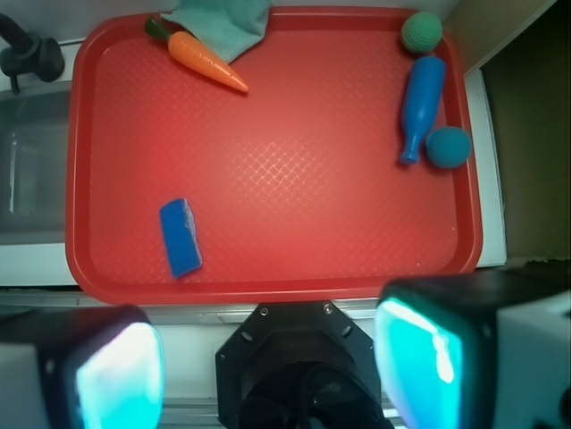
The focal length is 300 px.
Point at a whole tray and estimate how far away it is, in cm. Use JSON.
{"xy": [267, 169], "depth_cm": 29.3}
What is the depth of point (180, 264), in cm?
26.9
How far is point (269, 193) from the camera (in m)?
0.291
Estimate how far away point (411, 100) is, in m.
0.282
